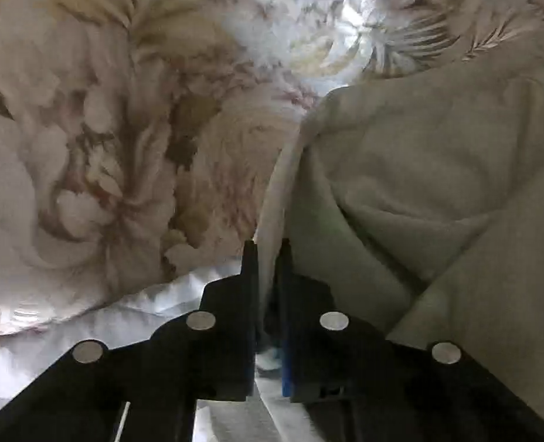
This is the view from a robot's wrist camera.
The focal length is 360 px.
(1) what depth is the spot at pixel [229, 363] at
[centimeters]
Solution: The z-distance from the camera to the spot at pixel [229, 363] is 7.3 centimeters.
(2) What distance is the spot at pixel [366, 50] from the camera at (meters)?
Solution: Looking through the camera, the spot at pixel [366, 50] is about 0.155 meters away.
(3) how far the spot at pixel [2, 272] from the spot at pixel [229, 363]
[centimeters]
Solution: The segment joining the spot at pixel [2, 272] and the spot at pixel [229, 363] has a length of 10.3 centimeters.
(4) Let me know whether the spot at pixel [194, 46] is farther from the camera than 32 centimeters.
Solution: No
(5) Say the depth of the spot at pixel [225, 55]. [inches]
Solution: In camera coordinates, the spot at pixel [225, 55] has a depth of 8.1 inches.
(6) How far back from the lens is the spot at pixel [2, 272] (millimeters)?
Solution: Looking through the camera, the spot at pixel [2, 272] is about 113 millimeters away.
